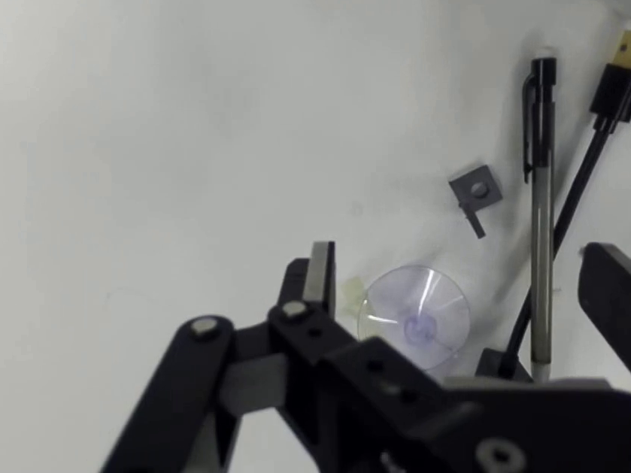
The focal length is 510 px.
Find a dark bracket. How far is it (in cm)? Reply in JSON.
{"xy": [475, 188], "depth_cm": 20.3}
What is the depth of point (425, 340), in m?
0.226
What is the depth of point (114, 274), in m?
0.215
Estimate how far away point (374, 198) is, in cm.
20.6
